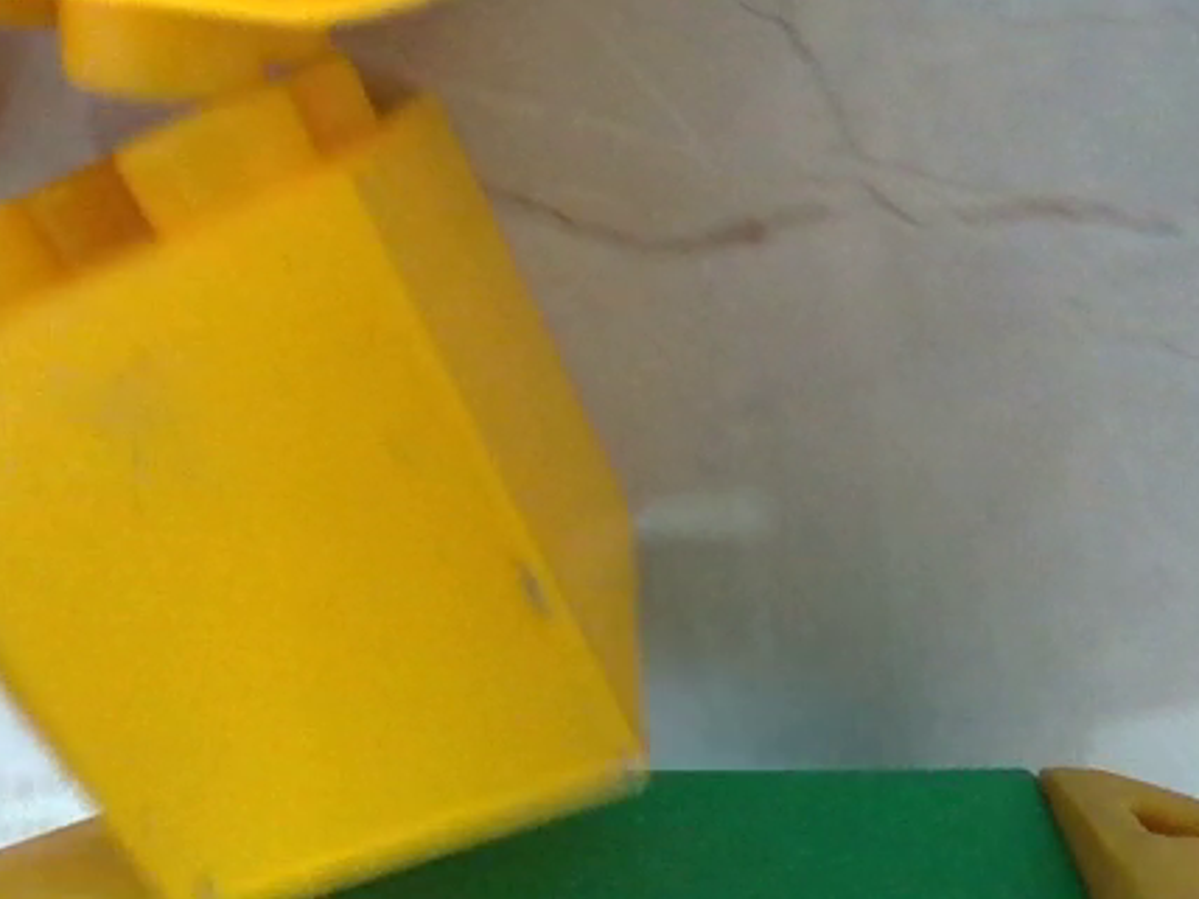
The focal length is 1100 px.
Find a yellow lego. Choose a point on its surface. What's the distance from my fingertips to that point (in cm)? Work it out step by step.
Where the fingertips would meet: at (654, 841), depth ≈ 9.3 cm
Yellow lego: at (222, 438), depth ≈ 5.6 cm
Ahead = object depth - fingertip depth = 5.6 - 9.3 = -3.7 cm
Right of the fingertips ≈ -2.2 cm
Down from the fingertips ≈ -3.4 cm
Total distance = √(ahead² + right² + down²) = √((-3.7)² + (-2.2)² + (-3.4)²) = 5.5 cm
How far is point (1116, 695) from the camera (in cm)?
10.3
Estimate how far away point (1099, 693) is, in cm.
10.3
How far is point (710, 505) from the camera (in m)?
0.094
